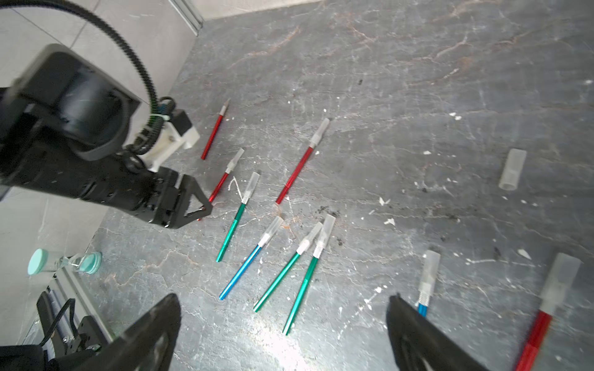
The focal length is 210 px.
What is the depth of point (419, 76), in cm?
28.2
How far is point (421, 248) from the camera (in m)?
0.225
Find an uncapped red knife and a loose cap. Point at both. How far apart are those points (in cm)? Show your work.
Uncapped red knife: pixel (214, 132), depth ≈ 42.2 cm
Loose cap: pixel (512, 173), depth ≈ 20.8 cm
Gap across the image ≈ 38.2 cm
Depth gap = 42.2 - 20.8 = 21.4 cm
Total distance = √(gap across the image² + depth gap²) = √(38.2² + 21.4²) = 43.8 cm
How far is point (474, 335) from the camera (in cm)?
18.9
